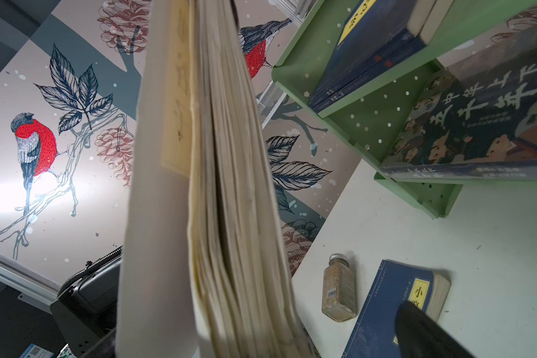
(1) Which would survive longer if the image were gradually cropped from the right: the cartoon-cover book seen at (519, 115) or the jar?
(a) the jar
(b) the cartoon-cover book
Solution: a
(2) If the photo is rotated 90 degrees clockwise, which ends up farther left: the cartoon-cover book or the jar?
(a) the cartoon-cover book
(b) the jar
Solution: b
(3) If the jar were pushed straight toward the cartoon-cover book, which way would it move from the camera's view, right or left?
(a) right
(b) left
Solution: a
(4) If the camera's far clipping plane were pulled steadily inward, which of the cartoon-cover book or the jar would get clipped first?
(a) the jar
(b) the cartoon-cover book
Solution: a
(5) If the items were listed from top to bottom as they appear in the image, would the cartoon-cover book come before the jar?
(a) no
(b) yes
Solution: b
